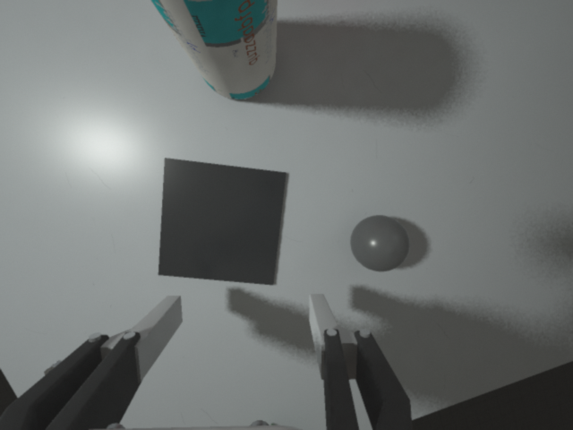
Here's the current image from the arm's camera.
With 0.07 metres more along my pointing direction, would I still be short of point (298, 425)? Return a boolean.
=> false
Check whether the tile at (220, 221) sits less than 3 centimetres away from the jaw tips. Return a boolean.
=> false
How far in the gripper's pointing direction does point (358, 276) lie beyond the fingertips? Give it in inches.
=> 1.7 inches
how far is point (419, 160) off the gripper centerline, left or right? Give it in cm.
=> right 12.8 centimetres
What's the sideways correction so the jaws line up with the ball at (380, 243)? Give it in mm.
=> right 85 millimetres
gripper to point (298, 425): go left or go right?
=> right
